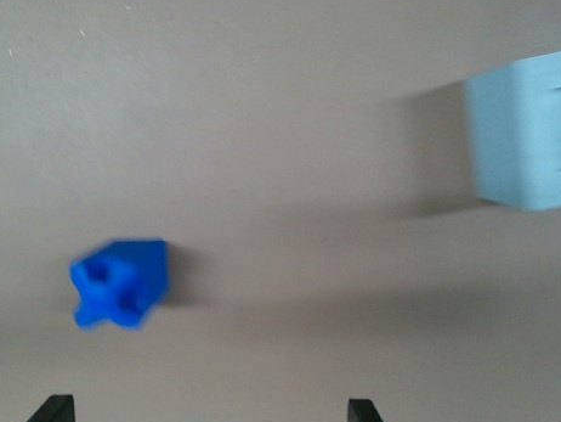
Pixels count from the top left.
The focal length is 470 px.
<question>I'd like the distance from the camera to the spot at [185, 153]. Answer in a sentence.</question>
<answer>The camera sees the spot at [185, 153] at a depth of 36.8 centimeters.</answer>
<question>What's the camera's distance to the spot at [548, 135]? Answer in a sentence.</question>
<answer>In camera coordinates, the spot at [548, 135] has a depth of 28.6 centimeters.</answer>
<question>the depth at the spot at [270, 264]? Answer in a sentence.</question>
<answer>The estimated depth of the spot at [270, 264] from the camera is 37.9 centimeters.</answer>
<question>What is the distance between the spot at [185, 153] and the spot at [175, 77], measured point to point? Answer in a sentence.</question>
<answer>A string stretched from the spot at [185, 153] to the spot at [175, 77] would measure 5.8 centimeters.</answer>
<question>Looking at this photo, what's the depth of the spot at [338, 268]? Answer in a sentence.</question>
<answer>The camera is separated from the spot at [338, 268] by 37.9 centimeters.</answer>
<question>Tell me the distance from the camera to the spot at [175, 77]. Answer in a sentence.</question>
<answer>From the lens, the spot at [175, 77] is about 36.0 centimeters away.</answer>
